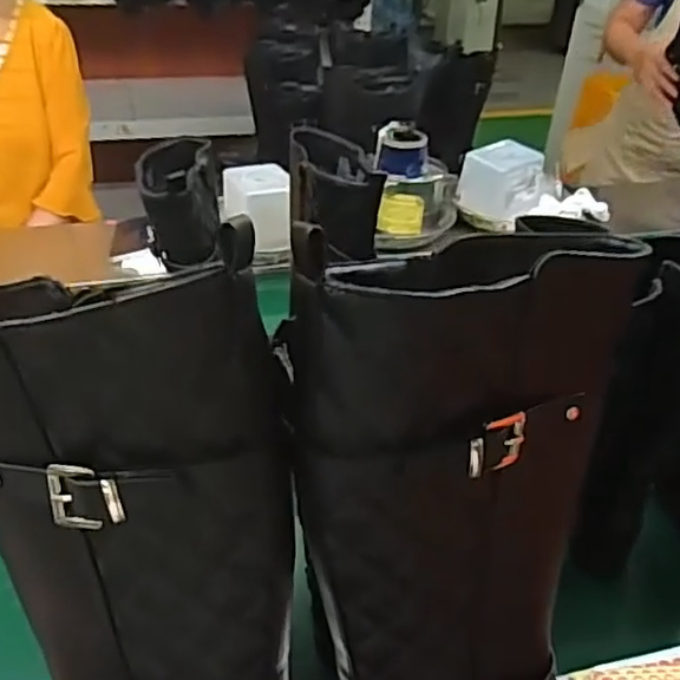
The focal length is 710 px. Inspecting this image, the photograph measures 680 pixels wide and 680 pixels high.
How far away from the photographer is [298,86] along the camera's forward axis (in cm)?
167.7

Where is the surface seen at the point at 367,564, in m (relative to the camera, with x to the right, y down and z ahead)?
(0.011, 0.092, 0.272)

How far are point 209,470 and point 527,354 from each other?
0.413 feet

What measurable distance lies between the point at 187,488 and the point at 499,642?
17.6 centimetres

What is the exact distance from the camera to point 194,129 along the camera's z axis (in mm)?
2384

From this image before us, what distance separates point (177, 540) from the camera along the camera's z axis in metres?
0.255

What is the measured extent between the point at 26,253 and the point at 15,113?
0.264m

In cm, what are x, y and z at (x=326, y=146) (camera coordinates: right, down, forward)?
(-1.4, -18.2, 77.6)

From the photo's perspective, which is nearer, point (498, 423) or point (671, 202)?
point (498, 423)

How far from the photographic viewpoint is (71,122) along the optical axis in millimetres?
1490

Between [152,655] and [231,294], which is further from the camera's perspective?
[152,655]

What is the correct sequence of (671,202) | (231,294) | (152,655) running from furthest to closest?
1. (671,202)
2. (152,655)
3. (231,294)

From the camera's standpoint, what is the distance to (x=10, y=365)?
241 mm

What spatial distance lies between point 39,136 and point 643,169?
4.483ft

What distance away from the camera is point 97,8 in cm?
224.2

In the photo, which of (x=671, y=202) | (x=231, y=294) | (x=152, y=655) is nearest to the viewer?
(x=231, y=294)

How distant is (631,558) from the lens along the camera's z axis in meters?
0.731

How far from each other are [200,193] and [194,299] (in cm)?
47.4

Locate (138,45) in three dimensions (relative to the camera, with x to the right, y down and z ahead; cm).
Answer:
(-59.6, -82.2, 232.2)

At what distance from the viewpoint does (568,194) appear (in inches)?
59.80

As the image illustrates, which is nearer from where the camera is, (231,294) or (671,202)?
(231,294)

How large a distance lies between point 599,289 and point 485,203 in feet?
3.825

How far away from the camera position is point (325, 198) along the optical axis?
702mm
